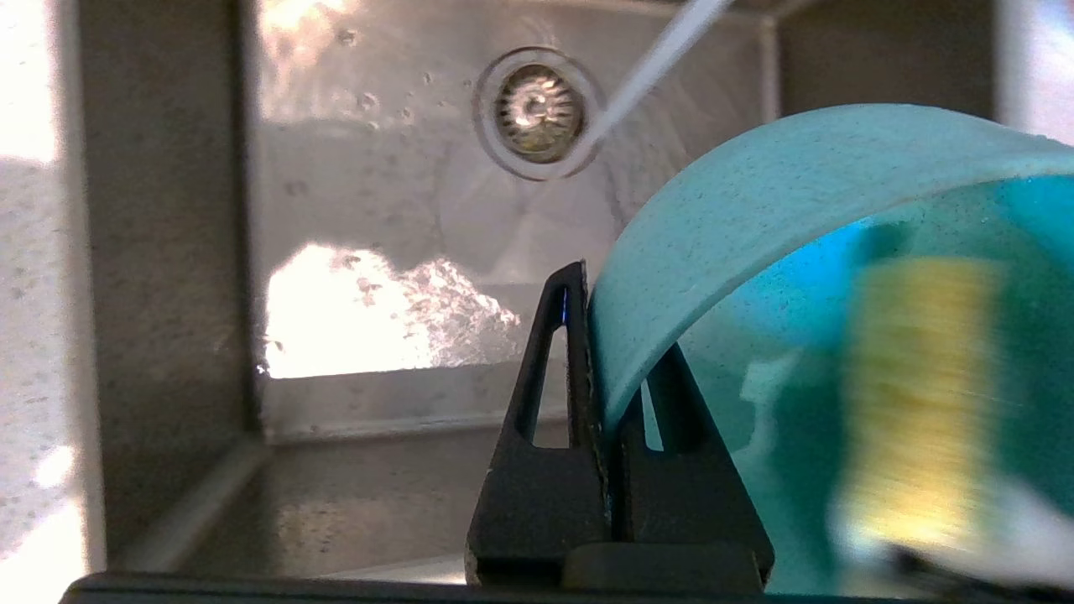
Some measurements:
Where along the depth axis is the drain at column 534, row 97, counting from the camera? 437 mm or so.
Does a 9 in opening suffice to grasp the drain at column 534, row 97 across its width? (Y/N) Y
